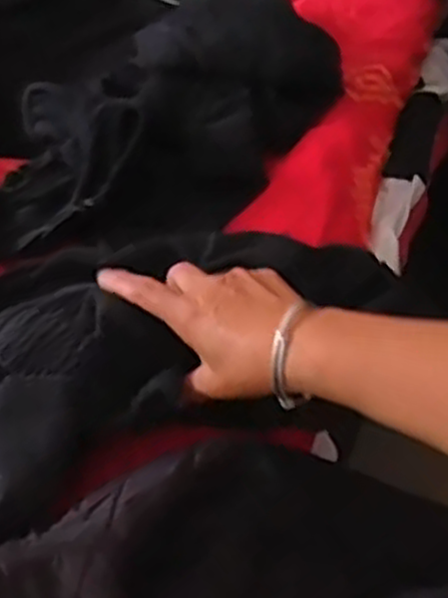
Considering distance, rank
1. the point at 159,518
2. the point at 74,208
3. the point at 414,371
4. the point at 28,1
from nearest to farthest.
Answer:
the point at 414,371
the point at 159,518
the point at 74,208
the point at 28,1

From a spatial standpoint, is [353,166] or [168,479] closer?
[168,479]

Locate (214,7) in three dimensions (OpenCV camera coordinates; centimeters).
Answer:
(-0.8, -27.2, 73.2)

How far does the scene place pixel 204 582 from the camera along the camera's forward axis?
1.501 ft

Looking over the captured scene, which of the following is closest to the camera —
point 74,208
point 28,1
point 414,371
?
point 414,371

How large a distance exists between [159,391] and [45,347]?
0.256 ft

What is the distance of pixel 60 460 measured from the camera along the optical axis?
0.477m

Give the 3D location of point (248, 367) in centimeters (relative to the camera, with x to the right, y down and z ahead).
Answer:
(1.4, 4.0, 48.0)

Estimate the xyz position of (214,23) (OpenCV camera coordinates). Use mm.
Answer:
(-8, -253, 723)

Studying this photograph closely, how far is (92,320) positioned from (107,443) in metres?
0.080

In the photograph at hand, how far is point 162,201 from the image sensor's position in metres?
0.651

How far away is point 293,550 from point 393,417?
0.110 m

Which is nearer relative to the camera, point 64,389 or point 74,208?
point 64,389

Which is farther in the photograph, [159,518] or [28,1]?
[28,1]

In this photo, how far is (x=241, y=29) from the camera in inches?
27.74

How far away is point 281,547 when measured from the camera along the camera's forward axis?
480 millimetres

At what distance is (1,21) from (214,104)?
11.98 inches

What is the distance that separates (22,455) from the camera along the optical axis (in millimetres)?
475

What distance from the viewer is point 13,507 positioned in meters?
0.461

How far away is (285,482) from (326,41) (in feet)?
1.380

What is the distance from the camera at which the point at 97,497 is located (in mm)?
470

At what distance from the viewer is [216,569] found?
18.24 inches

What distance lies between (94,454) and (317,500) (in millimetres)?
139
